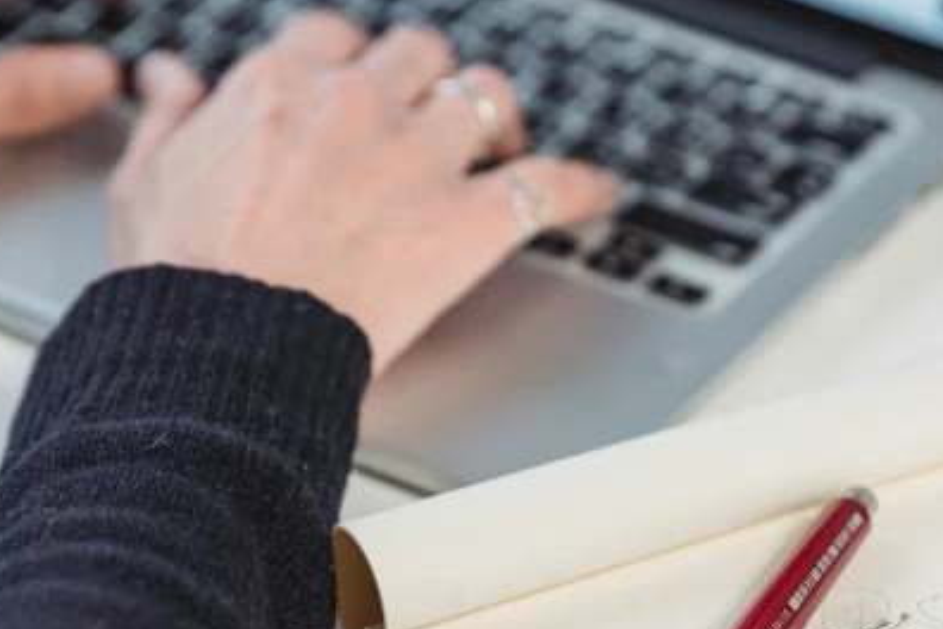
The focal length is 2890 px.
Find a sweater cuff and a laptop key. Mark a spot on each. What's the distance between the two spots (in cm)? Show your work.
Sweater cuff: at (205, 363), depth ≈ 70.7 cm
Laptop key: at (694, 232), depth ≈ 83.3 cm
Gap in the image plane ≈ 12.8 cm
Depth gap = 83.3 - 70.7 = 12.6 cm
Straight-line distance = sqrt(gap in the image plane^2 + depth gap^2) = sqrt(12.8^2 + 12.6^2) = 18.0 cm
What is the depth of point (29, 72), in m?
0.858
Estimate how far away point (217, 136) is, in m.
0.816
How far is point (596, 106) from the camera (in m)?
0.886
